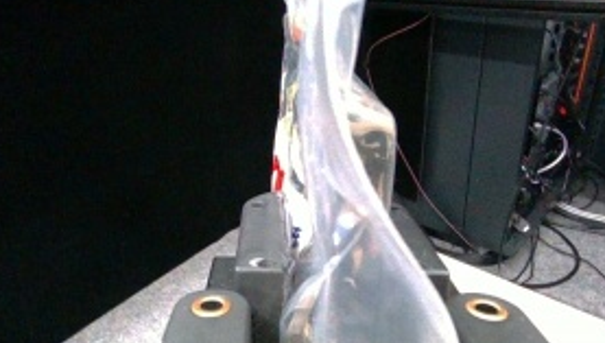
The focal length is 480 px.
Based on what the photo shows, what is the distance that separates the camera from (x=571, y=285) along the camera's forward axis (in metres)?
1.32

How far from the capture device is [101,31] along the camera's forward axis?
834 mm

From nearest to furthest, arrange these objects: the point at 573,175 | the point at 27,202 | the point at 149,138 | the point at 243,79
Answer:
the point at 27,202 → the point at 149,138 → the point at 243,79 → the point at 573,175

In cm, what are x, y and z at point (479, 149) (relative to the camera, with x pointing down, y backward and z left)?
(-5.4, -123.7, -44.6)

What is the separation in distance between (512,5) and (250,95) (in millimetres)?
567

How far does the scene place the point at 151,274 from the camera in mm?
1050

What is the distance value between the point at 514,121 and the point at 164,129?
80.6 centimetres

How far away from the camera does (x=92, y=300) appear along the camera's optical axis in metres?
0.96

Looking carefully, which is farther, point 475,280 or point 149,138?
point 149,138

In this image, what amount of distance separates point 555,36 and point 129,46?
1208 millimetres

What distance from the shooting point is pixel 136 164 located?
95.0 centimetres

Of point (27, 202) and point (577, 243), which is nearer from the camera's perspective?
point (27, 202)

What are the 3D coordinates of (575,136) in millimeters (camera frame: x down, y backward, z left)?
(-105, -1500, -828)

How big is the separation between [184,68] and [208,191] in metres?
0.29

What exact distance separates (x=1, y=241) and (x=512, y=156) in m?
1.13

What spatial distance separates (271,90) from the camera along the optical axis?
115.9cm

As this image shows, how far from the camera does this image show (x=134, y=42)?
88.2cm

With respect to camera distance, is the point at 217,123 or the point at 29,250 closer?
the point at 29,250

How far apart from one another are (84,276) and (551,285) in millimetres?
1201

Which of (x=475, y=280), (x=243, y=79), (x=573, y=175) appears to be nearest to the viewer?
(x=475, y=280)

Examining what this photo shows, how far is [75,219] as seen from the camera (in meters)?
0.89

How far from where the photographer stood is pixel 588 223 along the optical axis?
153.3cm

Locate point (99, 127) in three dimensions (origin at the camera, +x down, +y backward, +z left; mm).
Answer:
(-82, -873, 382)
